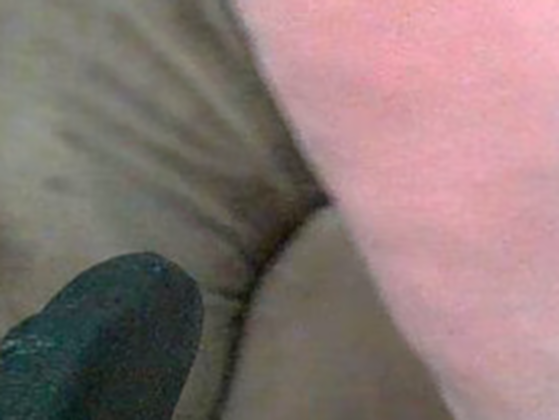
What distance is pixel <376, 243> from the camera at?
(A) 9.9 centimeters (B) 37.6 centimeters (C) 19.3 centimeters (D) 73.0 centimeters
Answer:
B
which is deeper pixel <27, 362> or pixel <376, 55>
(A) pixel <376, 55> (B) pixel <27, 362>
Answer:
A
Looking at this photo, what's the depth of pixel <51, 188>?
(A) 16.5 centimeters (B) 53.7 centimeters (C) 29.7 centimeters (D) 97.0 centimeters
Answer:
B
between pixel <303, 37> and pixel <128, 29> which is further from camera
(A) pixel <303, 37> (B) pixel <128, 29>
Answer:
B
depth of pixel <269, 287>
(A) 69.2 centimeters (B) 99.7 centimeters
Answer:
A
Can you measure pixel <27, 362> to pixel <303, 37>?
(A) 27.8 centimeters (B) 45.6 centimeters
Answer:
A
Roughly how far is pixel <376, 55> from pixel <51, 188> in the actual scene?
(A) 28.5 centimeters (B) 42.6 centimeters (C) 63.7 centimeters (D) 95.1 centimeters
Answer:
A
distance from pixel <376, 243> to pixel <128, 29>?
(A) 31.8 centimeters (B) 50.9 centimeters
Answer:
A
